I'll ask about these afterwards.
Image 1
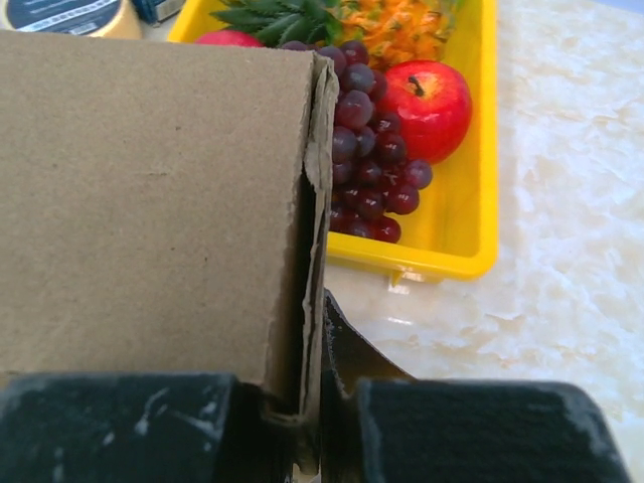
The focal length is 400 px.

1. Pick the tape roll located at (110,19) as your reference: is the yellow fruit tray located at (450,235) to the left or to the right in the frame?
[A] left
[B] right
[B]
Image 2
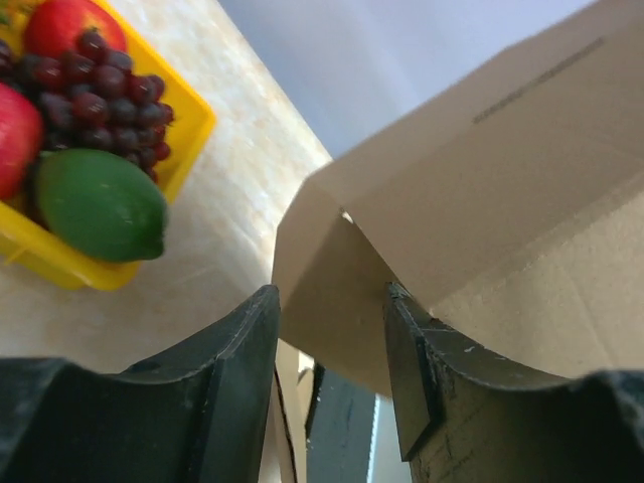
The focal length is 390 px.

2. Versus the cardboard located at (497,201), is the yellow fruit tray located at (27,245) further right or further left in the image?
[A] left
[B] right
[A]
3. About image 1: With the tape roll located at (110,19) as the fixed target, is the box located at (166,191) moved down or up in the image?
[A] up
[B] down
[A]
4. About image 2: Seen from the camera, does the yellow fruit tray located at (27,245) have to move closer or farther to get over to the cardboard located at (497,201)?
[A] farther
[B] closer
[B]
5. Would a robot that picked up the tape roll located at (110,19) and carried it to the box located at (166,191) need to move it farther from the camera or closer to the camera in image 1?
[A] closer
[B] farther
[A]
